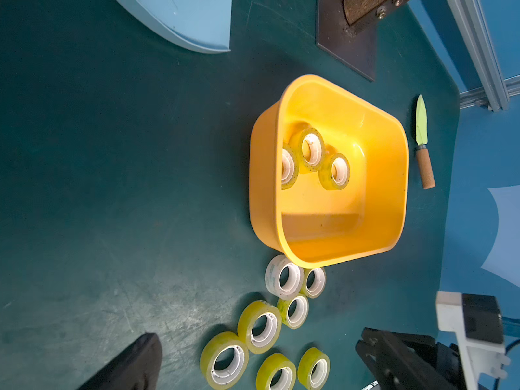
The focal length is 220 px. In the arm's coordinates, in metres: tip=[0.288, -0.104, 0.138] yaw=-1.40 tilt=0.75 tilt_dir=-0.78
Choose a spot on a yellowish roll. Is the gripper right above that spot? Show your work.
Yellowish roll: pixel (277, 363)
Going straight down, the gripper lands at: (183, 262)
Offset right in the image ≈ 0.102 m
Offset up in the image ≈ -0.129 m
Image right, in the arm's axes = (cos(yaw), sin(yaw)) = (cos(-1.40), sin(-1.40)) = (0.170, -0.985)
Image up, in the arm's axes = (-sin(yaw), cos(yaw)) = (0.985, 0.170)
Move = offset right * image right + offset up * image up = 0.102 * (0.170, -0.985) + (-0.129) * (0.985, 0.170) = (-0.110, -0.122) m
Goal = tip + move = (0.288, -0.104) + (-0.110, -0.122) = (0.178, -0.226) m
Length of the move = sqrt((-0.110)^2 + (-0.122)^2) = 0.164 m
Lined up (within 0.02 m)? 0.164 >= 0.02, so no
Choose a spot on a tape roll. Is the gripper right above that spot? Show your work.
Tape roll: pixel (314, 366)
Going straight down, the gripper lands at: (183, 262)
Offset right in the image ≈ 0.174 m
Offset up in the image ≈ -0.171 m
Image right, in the arm's axes = (cos(yaw), sin(yaw)) = (cos(-1.40), sin(-1.40)) = (0.170, -0.985)
Image up, in the arm's axes = (-sin(yaw), cos(yaw)) = (0.985, 0.170)
Move = offset right * image right + offset up * image up = 0.174 * (0.170, -0.985) + (-0.171) * (0.985, 0.170) = (-0.139, -0.200) m
Goal = tip + move = (0.288, -0.104) + (-0.139, -0.200) = (0.149, -0.304) m
Length of the move = sqrt((-0.139)^2 + (-0.200)^2) = 0.244 m
Lined up (within 0.02 m)? 0.244 >= 0.02, so no
